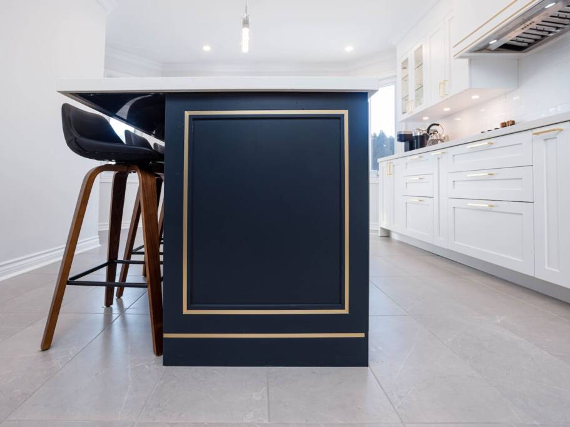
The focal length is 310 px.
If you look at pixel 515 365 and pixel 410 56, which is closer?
pixel 515 365

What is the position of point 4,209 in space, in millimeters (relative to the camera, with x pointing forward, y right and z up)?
(2138, -1895, 29)

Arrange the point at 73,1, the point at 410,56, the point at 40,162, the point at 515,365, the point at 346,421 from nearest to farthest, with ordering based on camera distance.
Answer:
the point at 346,421 < the point at 515,365 < the point at 40,162 < the point at 73,1 < the point at 410,56

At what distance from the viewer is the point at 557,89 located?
88.3 inches

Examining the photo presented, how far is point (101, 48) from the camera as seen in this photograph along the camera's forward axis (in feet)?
11.3

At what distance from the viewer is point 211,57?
17.0 feet

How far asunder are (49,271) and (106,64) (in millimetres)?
3852

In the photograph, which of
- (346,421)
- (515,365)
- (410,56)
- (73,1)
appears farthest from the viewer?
(410,56)

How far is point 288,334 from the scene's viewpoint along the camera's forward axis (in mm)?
1037

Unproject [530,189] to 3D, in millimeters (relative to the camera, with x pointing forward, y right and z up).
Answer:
(1768, 1458, 141)

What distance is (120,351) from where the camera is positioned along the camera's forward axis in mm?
1151

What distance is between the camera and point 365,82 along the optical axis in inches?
39.9

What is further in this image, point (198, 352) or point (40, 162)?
point (40, 162)

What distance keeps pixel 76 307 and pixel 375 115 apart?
4.70 meters

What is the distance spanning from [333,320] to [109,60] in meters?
5.56

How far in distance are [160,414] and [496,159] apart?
231cm

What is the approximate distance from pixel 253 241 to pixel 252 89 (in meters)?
0.50

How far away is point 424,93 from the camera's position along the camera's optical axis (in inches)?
140

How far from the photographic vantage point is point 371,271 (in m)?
2.38

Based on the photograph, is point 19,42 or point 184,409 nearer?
point 184,409

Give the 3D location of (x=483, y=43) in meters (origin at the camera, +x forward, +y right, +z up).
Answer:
(2.42, 1.61, 1.37)

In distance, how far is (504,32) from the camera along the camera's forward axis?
2246 mm

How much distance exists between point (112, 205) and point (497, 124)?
3.31m
